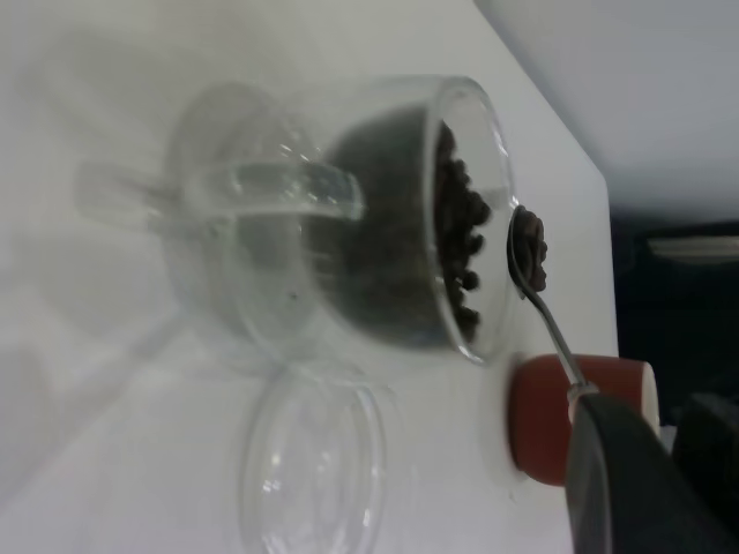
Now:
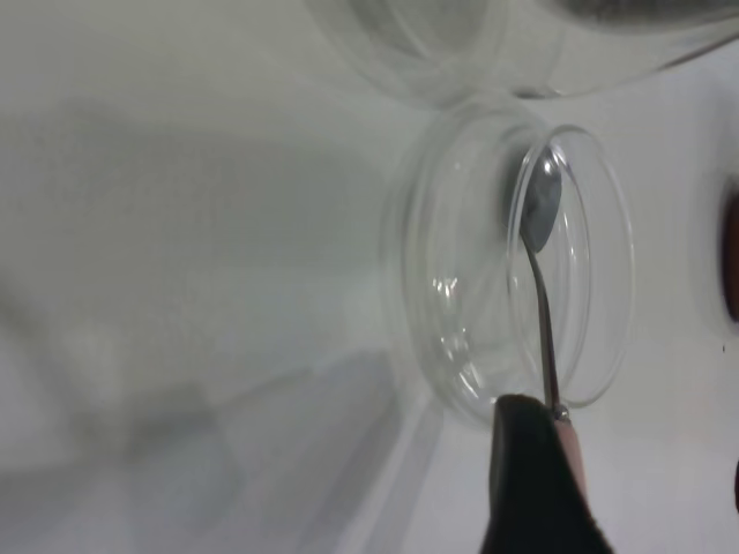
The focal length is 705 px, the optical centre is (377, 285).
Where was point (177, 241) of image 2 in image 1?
[98, 520]
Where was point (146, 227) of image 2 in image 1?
[79, 516]
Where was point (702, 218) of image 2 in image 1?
[489, 398]
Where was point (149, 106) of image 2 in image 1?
[86, 431]
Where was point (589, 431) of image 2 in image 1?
out of view
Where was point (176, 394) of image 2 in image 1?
out of view
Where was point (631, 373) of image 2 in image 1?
[430, 539]
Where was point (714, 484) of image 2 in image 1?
out of view
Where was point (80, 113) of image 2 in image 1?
[44, 449]
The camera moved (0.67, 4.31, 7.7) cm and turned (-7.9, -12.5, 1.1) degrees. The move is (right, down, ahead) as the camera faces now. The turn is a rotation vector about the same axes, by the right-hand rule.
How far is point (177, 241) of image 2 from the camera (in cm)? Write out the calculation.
In image 1: (98, 520)
Lens distortion: small
With the camera's turn undone = (98, 520) rotated by (7.9, 12.5, -1.1) degrees = (274, 409)
Parallax in y = 409 - 241 = 168 px
Pixels from centre = 409 - 285 = 124 px
Depth = (focal length * move down - pixels from centre * move ahead) / parallax = (705 * 4.31 - 124 * 7.7) / 168 = (3038.55 - 954.8) / 168 = 2083.75 / 168 = 12.4 cm
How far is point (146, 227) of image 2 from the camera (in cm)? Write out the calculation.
In image 1: (79, 516)
Lens distortion: small
With the camera's turn undone = (79, 516) rotated by (7.9, 12.5, -1.1) degrees = (257, 405)
Parallax in y = 405 - 227 = 178 px
Pixels from centre = 405 - 285 = 120 px
Depth = (focal length * move down - pixels from centre * move ahead) / parallax = (705 * 4.31 - 120 * 7.7) / 178 = (3038.55 - 924) / 178 = 2114.55 / 178 = 11.9 cm
